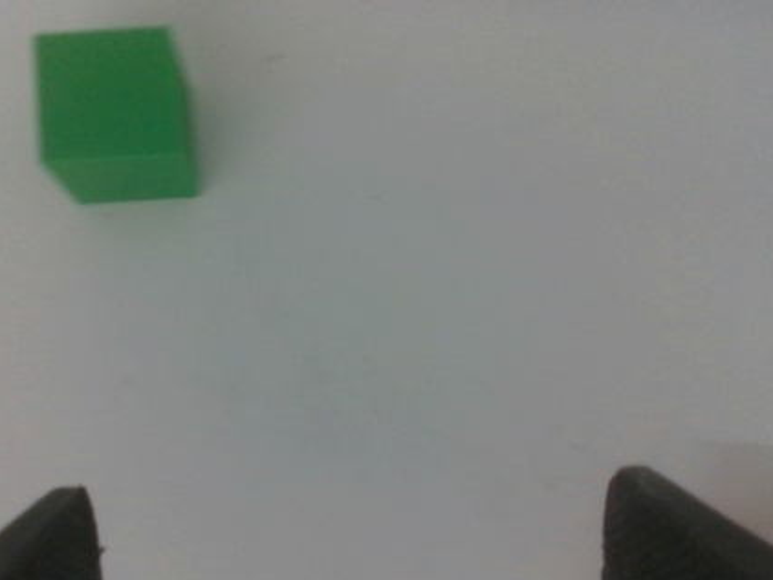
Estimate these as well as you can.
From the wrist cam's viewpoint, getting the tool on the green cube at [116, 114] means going up.
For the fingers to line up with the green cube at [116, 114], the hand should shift 8.4 centimeters to the left.
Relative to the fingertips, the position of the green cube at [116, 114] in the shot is higher.
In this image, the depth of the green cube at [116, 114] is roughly 30.7 centimeters.
